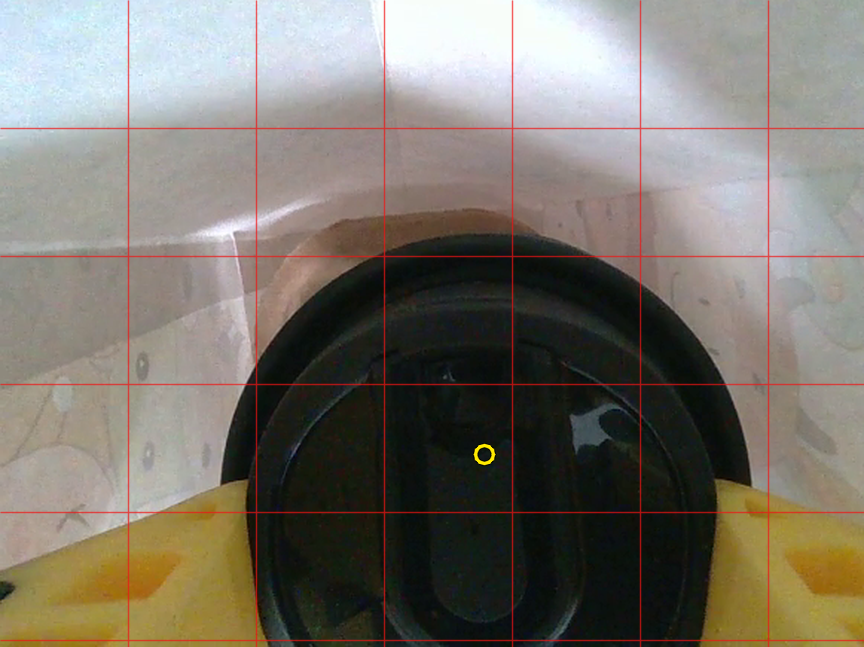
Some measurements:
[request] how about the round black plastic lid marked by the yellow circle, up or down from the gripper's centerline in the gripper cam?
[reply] Up.
